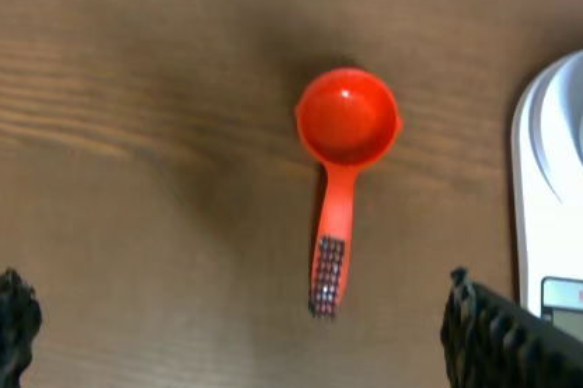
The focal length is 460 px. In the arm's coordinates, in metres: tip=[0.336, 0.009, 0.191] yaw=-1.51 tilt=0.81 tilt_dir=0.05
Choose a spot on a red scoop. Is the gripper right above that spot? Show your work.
Red scoop: pixel (338, 201)
Where the gripper would land: (237, 309)
Offset right in the picture ≈ 0.061 m
Offset up in the picture ≈ 0.064 m
Picture right, in the arm's axes = (cos(yaw), sin(yaw)) = (cos(-1.51), sin(-1.51)) = (0.061, -0.998)
Picture up, in the arm's axes = (-sin(yaw), cos(yaw)) = (0.998, 0.061)
Move = offset right * picture right + offset up * picture up = 0.061 * (0.061, -0.998) + 0.064 * (0.998, 0.061) = (0.068, -0.057) m
New position = tip + move = (0.336, 0.009) + (0.068, -0.057) = (0.404, -0.048) m
Length of the move = sqrt(0.068^2 + (-0.057)^2) = 0.089 m
Lined up (within 0.02 m)? 0.089 >= 0.02, so no
